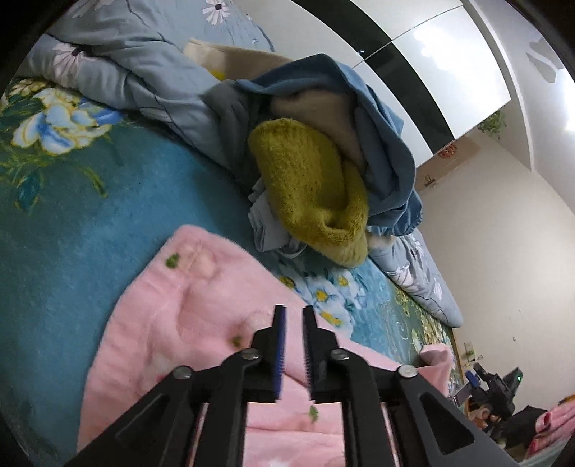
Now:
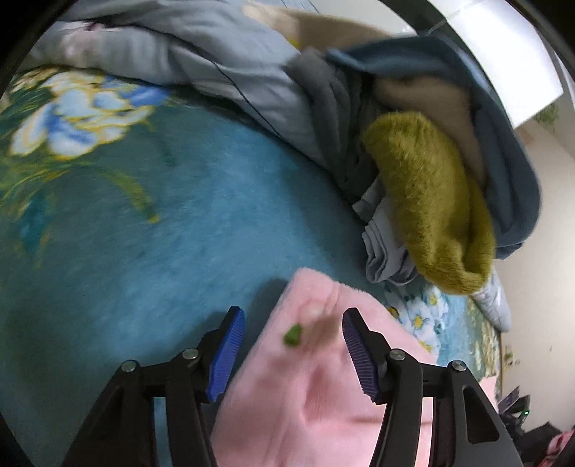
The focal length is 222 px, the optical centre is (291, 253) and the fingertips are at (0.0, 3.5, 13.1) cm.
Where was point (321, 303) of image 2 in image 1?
[194, 242]
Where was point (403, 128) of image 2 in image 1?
[272, 129]
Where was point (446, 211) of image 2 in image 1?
[311, 186]
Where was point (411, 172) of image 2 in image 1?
[274, 158]
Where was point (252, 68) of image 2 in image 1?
[179, 98]
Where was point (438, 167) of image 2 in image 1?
[300, 153]
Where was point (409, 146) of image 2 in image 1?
[276, 141]
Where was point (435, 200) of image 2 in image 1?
[296, 176]
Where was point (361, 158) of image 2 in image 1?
[252, 159]
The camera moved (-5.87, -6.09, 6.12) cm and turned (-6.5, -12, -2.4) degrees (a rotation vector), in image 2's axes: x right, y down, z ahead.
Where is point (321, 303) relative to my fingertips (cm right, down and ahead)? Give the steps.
Same point in image 1: (194, 242)
Lens distortion: small
Corrected for the turn = (194, 242) rotated by (6.5, 12, 2.4) degrees = (246, 215)
Parallax in y = 215 - 303 = -88 px
Pixels from centre = 215 - 253 = -38 px
Depth = (focal length * move down - pixels from centre * move ahead) / parallax = (222 * (-6.09) - (-38) * 6.12) / (-88) = (-1351.98 - (-232.56)) / (-88) = -1119.42 / (-88) = 12.7 cm
Right of the camera ≈ 1.8 cm
Down from the camera ≈ 3.0 cm
From the fingertips = (right, down, depth) - fingertips = (1.8, 3.0, 12.7) - (0.0, 3.5, 13.1) = (1.8, -0.5, -0.4) cm
Between the fingers? yes
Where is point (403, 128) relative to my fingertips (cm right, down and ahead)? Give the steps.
Same point in image 1: (272, 129)
Lens distortion: too large to triangulate
Depth by eye ≈ 13.8 cm
Right of the camera ≈ 8.8 cm
Down from the camera ≈ -9.9 cm
From the fingertips = (right, down, depth) - fingertips = (8.8, -9.9, 13.8) - (0.0, 3.5, 13.1) = (8.8, -13.4, 0.7) cm
Between the fingers? no
